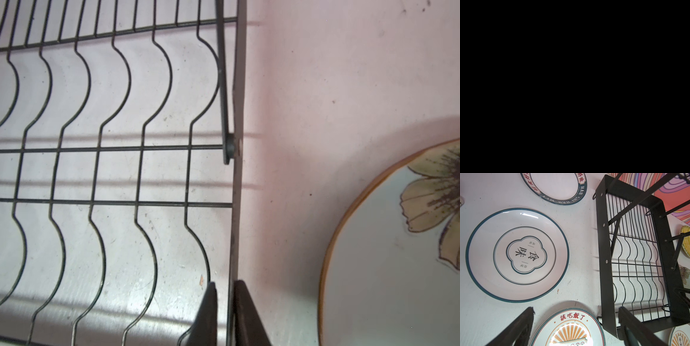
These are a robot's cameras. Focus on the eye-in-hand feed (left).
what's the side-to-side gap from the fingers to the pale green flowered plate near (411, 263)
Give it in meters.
right 0.114 m
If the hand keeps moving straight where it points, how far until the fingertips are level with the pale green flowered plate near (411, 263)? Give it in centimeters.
2.2 cm
